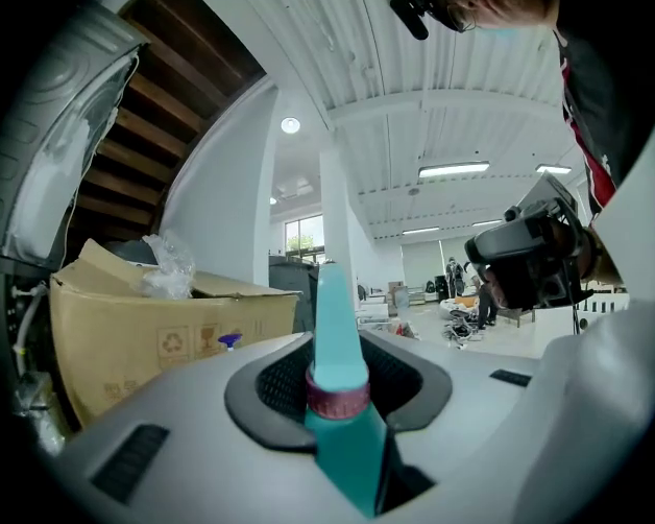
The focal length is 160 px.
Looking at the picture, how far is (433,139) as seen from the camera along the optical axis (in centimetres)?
157.0

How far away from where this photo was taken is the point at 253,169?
0.737 meters

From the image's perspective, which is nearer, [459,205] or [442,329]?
[442,329]

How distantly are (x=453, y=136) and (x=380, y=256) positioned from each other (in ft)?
16.098

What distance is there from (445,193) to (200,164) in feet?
14.276

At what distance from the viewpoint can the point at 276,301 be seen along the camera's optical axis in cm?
39.6

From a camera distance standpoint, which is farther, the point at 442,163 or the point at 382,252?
the point at 382,252

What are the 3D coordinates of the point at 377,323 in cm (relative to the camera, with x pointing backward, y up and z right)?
(-113.3, -47.0, 37.7)

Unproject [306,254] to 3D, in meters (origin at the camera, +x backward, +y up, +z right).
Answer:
(-5.018, 0.251, -0.689)

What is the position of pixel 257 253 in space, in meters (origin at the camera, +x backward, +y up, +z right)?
(-0.666, 0.038, -0.313)

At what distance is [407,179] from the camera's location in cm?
252.8

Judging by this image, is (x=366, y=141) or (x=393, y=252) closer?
(x=366, y=141)

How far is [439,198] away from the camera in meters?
3.165

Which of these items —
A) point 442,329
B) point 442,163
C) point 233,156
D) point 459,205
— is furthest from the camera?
point 459,205

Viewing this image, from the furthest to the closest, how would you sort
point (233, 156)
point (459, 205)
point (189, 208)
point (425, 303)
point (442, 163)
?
point (425, 303)
point (459, 205)
point (442, 163)
point (189, 208)
point (233, 156)

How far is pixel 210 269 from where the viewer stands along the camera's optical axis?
760 mm

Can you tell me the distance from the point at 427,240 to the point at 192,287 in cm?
681.5

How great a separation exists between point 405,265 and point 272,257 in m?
5.914

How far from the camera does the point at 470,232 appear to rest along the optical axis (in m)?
4.828

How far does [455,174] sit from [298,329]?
3.572 metres

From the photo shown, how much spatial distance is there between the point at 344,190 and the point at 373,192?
1.856m

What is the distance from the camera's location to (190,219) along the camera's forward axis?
958 millimetres

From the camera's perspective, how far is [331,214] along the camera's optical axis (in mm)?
1487
